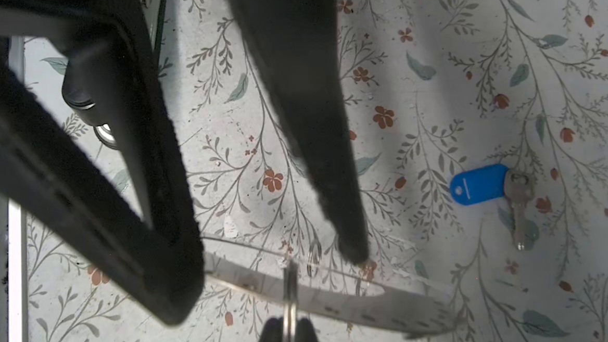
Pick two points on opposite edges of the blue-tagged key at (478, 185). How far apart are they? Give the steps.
True size ≈ 4.1 cm
Edge pixels: (450, 192), (504, 179)
Size in the image = √((504 − 450)² + (192 − 179)²) = 56 px
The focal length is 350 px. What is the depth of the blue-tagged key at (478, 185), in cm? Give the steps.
Depth = focal length × true size ÷ size in the image = 350 × 4.1 ÷ 56 = 25.6 cm
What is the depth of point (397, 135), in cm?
26.7
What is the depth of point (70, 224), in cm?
5.4
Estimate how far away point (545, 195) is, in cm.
25.8
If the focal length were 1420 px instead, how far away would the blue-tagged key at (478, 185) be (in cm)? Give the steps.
Depth = focal length × true size ÷ size in the image = 1420 × 4.1 ÷ 56 = 104.0 cm
